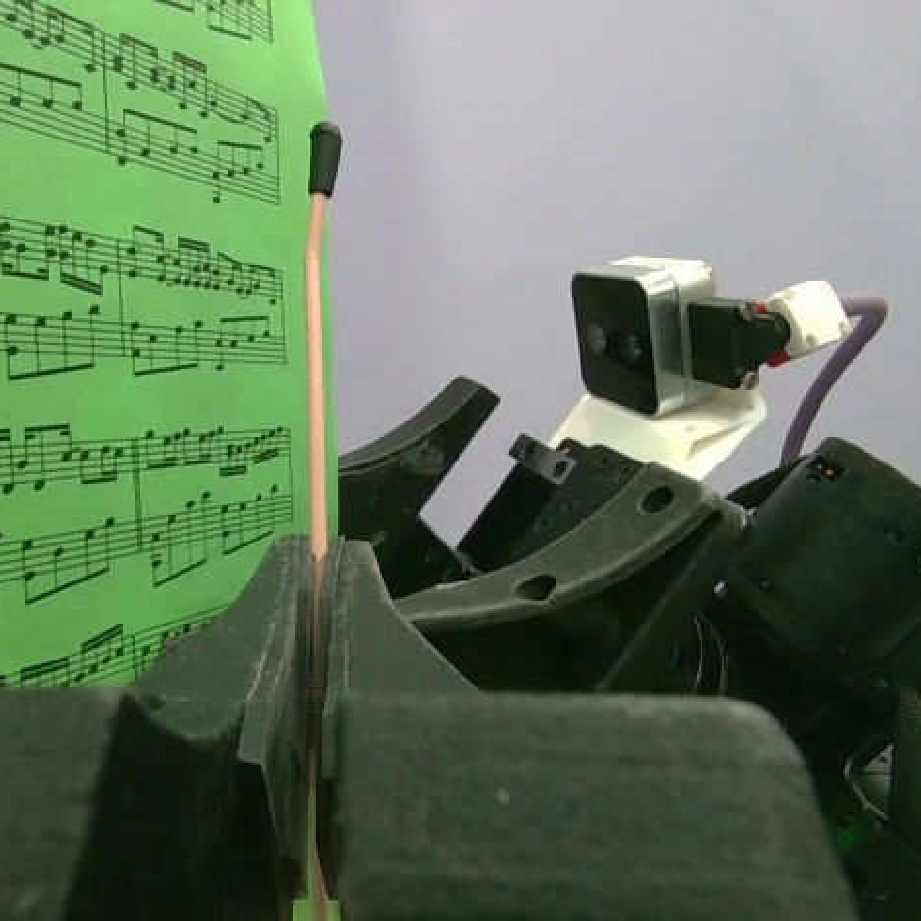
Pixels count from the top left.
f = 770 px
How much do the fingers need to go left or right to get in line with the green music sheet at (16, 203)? Left by 51 millimetres
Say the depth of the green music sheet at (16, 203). ~128 millimetres
